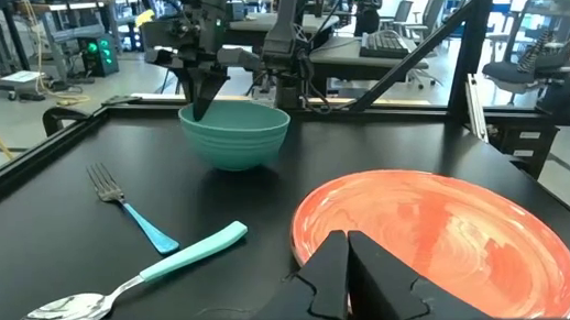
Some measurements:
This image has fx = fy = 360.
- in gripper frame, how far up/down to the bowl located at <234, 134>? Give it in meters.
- 0.034 m down
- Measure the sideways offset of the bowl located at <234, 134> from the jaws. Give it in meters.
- 0.111 m to the left
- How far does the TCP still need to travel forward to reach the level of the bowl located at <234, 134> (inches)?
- around 13.2 in
